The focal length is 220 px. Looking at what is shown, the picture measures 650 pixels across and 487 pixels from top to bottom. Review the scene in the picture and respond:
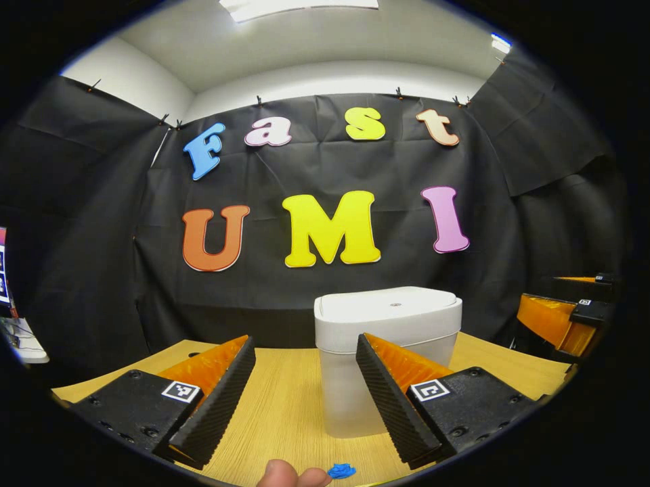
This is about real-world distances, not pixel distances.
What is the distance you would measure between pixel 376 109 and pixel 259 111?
60.4cm

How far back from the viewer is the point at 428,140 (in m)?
0.832

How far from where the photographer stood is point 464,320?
0.678m

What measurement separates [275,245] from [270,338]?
401mm

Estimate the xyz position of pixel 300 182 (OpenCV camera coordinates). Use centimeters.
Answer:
(-9.4, -27.0, 81.3)

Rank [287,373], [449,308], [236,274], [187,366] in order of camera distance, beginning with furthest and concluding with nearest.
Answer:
[236,274], [287,373], [449,308], [187,366]

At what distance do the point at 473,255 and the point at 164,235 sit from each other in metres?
1.284

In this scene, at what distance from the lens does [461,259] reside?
0.739 metres

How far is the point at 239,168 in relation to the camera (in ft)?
2.684

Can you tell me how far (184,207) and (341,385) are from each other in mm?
918

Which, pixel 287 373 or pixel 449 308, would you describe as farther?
pixel 287 373

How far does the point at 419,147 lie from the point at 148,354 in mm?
1632

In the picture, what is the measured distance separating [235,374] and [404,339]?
0.585 ft

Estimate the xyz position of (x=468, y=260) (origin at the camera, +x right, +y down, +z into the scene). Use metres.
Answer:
(0.577, 0.070, 0.726)

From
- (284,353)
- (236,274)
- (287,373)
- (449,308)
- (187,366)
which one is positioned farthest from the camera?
(236,274)

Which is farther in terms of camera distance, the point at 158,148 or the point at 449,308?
the point at 158,148

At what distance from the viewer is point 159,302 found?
694 millimetres

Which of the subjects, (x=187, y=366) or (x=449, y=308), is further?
(x=449, y=308)

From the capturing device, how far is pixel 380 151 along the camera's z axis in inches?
33.54

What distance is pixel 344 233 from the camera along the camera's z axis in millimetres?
801

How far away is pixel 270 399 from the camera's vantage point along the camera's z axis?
0.347 metres

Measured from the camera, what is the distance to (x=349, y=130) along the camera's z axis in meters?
0.860

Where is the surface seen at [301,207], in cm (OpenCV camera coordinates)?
(-8.7, -15.3, 80.4)
